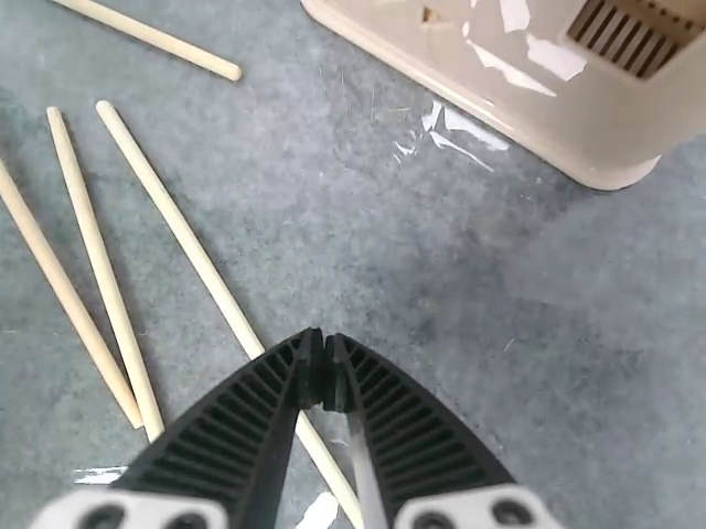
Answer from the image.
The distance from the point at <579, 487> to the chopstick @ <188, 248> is 6.2 inches.
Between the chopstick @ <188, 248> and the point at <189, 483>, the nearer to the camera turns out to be the point at <189, 483>.
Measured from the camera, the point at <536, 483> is 6.6 inches away.
